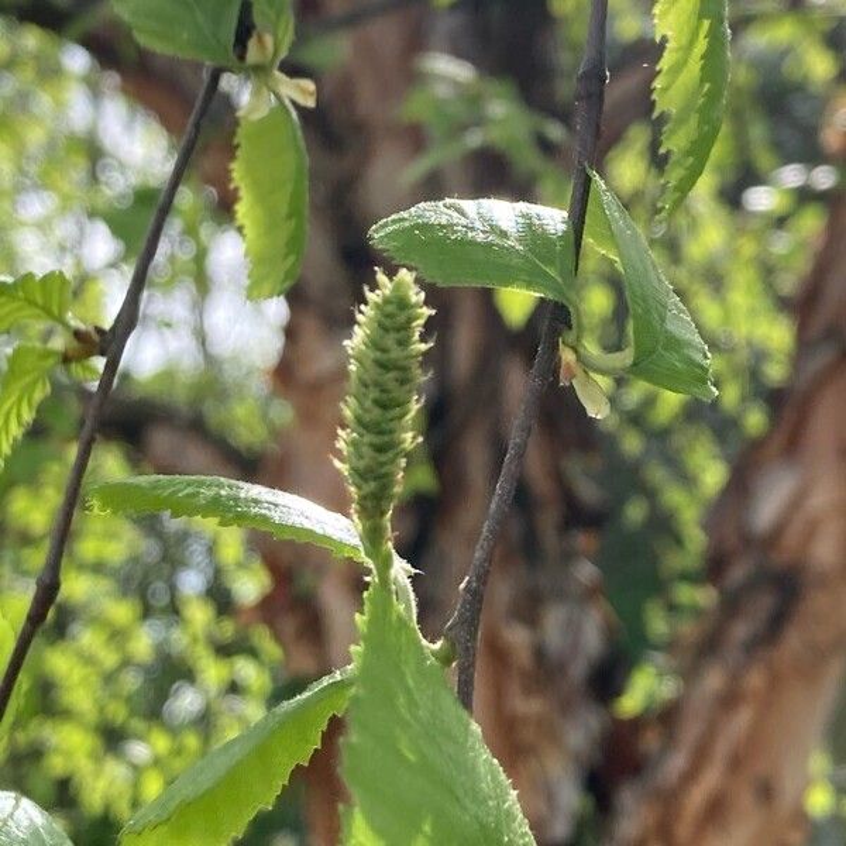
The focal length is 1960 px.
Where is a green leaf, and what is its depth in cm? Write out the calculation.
Location: (231, 509)
Edges: (96, 487), (356, 532)
Apparent size = sqrt((356 - 96)**2 + (532 - 487)**2) = 264 px
Actual size ~ 2.4 cm
Depth = focal length * actual size / apparent size = 1960 * 2.4 / 264 = 17.8 cm
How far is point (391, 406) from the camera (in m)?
0.154
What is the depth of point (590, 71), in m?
0.186
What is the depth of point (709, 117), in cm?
18.1
